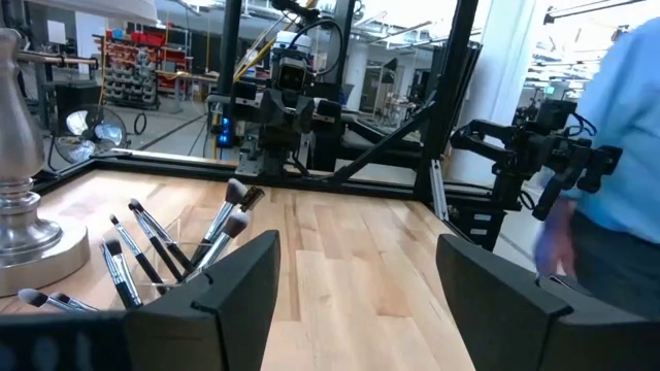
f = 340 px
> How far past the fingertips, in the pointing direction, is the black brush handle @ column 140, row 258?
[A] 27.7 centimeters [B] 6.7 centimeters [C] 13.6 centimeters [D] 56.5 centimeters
[C]
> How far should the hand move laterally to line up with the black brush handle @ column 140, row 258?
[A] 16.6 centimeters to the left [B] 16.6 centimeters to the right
[A]
